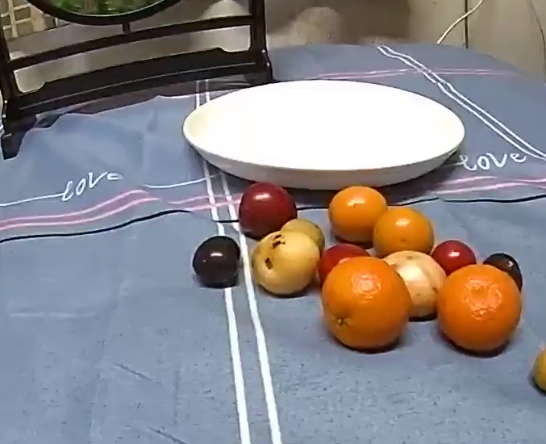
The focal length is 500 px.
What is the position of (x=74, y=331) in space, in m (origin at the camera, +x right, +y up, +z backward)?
(-0.114, -0.059, -0.263)

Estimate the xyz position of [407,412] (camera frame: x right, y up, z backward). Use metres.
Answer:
(0.060, -0.082, -0.201)

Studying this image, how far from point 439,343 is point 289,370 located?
0.259 feet

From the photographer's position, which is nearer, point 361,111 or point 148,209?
point 148,209

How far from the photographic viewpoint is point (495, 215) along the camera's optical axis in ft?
1.13

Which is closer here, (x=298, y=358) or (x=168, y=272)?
(x=298, y=358)

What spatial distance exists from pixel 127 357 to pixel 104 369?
1.4 centimetres

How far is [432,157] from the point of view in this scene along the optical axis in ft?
1.19

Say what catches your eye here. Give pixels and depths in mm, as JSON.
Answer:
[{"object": "blue striped tablecloth", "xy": [142, 422], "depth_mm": 204}, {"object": "empty white plate", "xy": [323, 133], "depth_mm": 491}]

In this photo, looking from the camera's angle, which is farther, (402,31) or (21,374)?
(402,31)

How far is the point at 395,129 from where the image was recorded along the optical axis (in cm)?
49.0

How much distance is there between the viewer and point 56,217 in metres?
0.39

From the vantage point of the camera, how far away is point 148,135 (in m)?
0.51

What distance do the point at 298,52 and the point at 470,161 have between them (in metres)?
0.46

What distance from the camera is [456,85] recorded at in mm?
614

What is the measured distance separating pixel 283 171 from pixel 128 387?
0.19 metres

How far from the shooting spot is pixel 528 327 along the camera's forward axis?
24.6cm

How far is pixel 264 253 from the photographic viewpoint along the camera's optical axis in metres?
0.28
